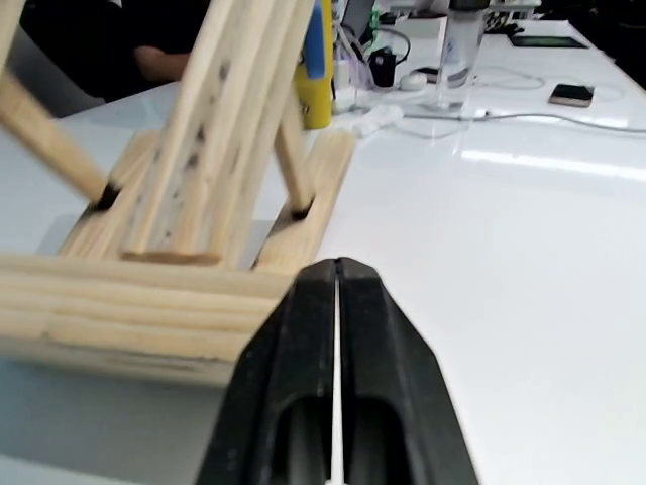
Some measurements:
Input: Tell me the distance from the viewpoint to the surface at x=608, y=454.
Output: Roughly 0.159 metres.
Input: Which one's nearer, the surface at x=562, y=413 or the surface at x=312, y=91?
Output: The nearer one is the surface at x=562, y=413.
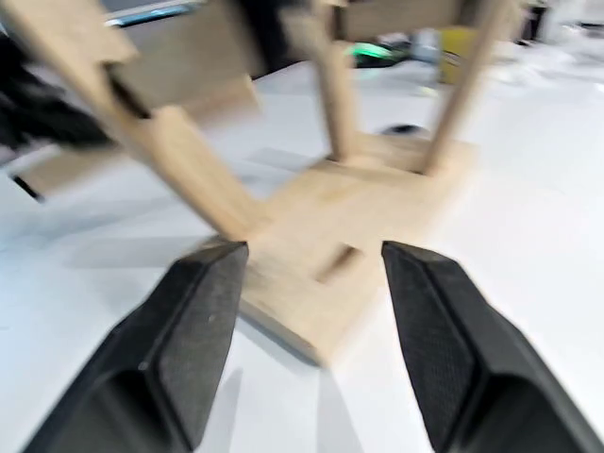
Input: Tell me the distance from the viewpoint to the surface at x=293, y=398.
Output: Roughly 0.145 metres.
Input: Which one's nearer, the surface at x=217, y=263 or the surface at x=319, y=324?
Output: The nearer one is the surface at x=217, y=263.
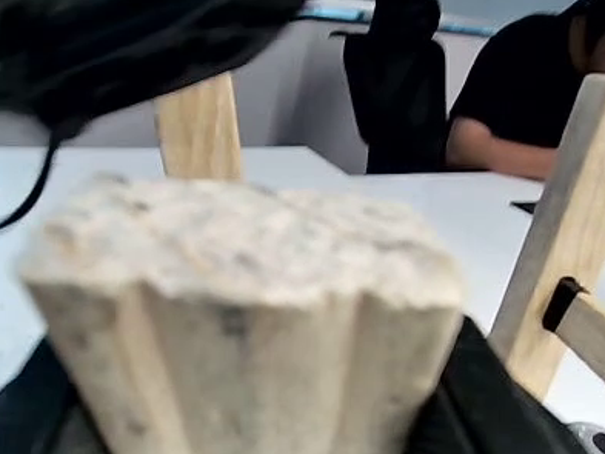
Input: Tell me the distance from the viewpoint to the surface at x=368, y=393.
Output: Roughly 0.060 metres.
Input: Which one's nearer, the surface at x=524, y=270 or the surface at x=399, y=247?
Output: The nearer one is the surface at x=399, y=247.
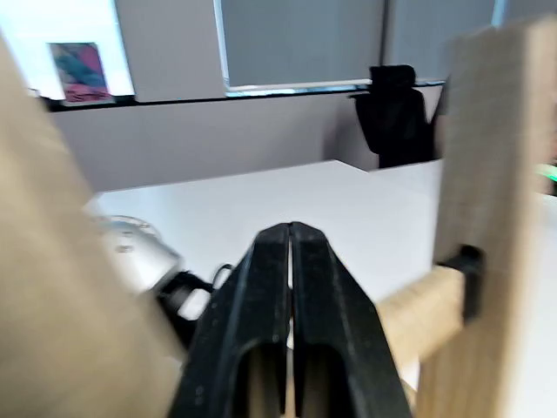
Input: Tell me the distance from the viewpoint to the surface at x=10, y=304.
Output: Roughly 0.066 metres.
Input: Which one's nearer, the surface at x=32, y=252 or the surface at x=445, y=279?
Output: The nearer one is the surface at x=32, y=252.
